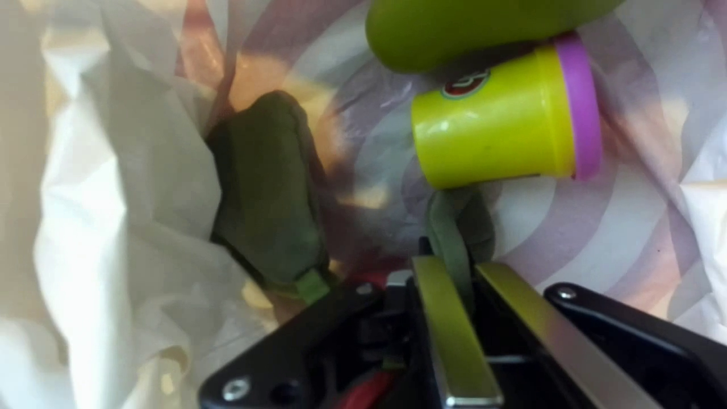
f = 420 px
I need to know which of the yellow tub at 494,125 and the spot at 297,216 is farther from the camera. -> It's the spot at 297,216.
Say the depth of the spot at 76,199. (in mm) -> Approximately 99 mm.
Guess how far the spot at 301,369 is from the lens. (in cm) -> The spot at 301,369 sits about 9 cm away.
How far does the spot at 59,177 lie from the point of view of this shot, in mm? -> I'd say 99 mm.
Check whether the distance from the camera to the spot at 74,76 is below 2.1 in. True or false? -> False
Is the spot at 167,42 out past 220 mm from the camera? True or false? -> False
